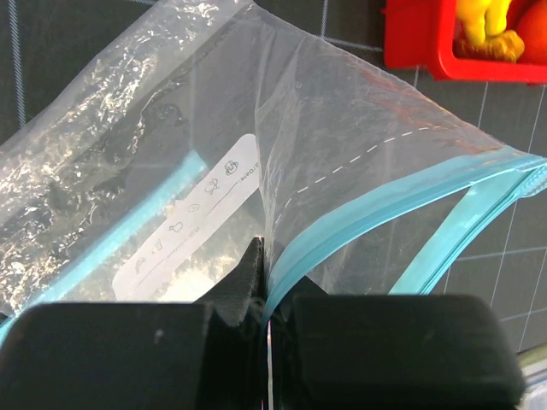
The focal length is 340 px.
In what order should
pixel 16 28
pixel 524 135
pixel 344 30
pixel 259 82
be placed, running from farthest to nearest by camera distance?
pixel 524 135 > pixel 344 30 > pixel 259 82 > pixel 16 28

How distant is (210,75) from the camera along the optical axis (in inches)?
9.66

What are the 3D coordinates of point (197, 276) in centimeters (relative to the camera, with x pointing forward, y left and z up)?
(27.6, 6.4, -5.7)

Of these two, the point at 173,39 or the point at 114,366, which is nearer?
the point at 114,366

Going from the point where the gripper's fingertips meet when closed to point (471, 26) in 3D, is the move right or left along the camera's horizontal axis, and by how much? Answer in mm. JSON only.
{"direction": "right", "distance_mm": 171}

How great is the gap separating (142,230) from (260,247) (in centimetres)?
14.7

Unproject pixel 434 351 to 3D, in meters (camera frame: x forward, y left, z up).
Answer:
(0.031, -0.015, -0.013)

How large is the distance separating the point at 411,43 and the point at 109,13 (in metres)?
0.220

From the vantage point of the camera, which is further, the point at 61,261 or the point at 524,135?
the point at 524,135

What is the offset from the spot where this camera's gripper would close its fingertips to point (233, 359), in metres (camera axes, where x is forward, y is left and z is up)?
(-0.098, 0.003, -0.005)

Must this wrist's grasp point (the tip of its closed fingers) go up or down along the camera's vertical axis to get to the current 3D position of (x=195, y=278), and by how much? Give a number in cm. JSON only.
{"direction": "down", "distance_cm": 4.1}

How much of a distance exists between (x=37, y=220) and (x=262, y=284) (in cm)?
19.6

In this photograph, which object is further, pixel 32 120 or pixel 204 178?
pixel 204 178

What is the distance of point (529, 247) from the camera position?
47.2cm

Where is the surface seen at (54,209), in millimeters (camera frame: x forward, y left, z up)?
(222, 147, -2)

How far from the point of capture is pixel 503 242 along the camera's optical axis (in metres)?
0.445

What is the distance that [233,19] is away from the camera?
9.55 inches

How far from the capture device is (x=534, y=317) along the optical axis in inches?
20.56

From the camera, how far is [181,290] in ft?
0.897

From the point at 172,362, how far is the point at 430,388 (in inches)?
0.90

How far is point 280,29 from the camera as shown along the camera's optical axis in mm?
257

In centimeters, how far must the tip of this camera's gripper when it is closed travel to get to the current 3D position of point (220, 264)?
14.3

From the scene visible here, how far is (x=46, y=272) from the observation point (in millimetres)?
229

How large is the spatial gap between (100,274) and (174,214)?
0.068 m

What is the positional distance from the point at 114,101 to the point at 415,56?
0.749ft

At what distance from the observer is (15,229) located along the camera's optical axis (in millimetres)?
216

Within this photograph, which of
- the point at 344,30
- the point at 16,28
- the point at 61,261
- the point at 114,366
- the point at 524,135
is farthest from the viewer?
the point at 524,135
